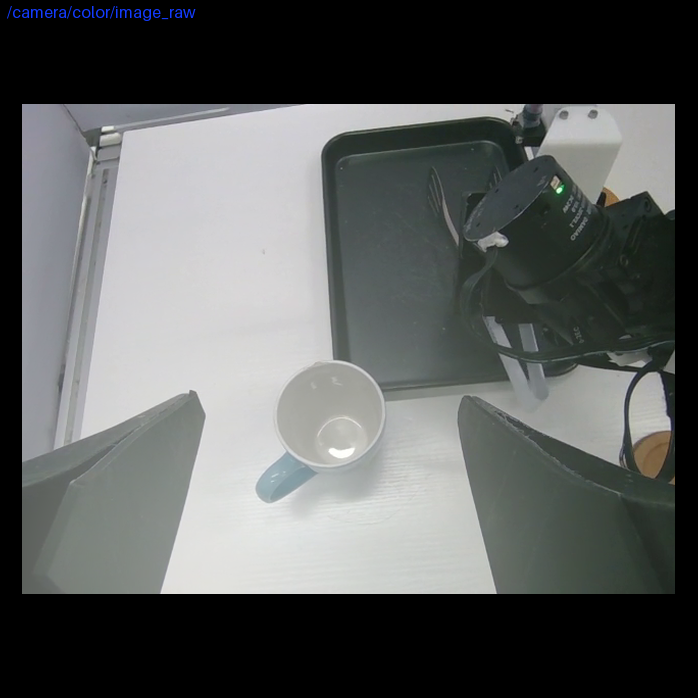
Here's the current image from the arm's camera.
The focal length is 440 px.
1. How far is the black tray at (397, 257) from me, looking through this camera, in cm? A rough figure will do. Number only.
50
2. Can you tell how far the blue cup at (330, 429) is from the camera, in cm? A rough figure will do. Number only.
41
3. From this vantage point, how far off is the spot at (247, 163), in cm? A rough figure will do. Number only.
57
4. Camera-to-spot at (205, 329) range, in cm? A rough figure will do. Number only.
48
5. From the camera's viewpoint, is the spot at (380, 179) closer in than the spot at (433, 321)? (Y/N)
N
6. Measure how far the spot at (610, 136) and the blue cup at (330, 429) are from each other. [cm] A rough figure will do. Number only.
31
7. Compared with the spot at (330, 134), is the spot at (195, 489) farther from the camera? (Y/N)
N
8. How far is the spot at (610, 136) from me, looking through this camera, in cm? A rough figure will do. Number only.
27
